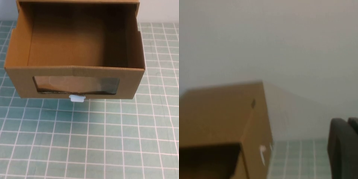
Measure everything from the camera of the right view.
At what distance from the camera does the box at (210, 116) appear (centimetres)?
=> 61.4
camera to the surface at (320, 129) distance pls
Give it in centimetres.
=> 84.8
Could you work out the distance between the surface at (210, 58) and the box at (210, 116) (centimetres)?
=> 23.6
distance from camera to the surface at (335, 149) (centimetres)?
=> 8.4
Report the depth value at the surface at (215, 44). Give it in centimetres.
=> 73.8
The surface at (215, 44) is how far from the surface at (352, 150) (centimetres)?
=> 70.9
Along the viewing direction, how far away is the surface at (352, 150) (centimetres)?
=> 8.2
